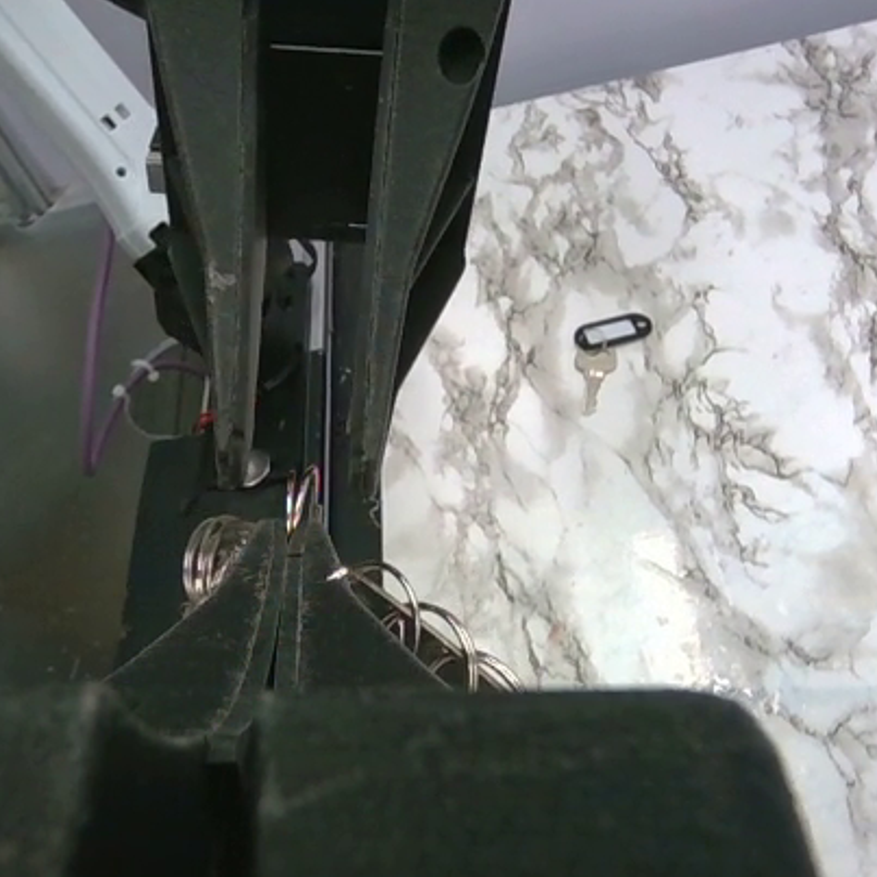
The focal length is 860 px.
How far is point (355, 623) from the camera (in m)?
0.10
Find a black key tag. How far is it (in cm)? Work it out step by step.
Pixel: (623, 329)
Endpoints: (575, 341), (649, 323)
Span in the image = √((649 − 575)² + (341 − 323)²) = 76 px
True span ≈ 4.8 cm
Depth = focal length × true span / span in the image = 860 × 4.8 / 76 = 54.3 cm
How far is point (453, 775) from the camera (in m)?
0.03
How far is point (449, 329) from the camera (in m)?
0.59
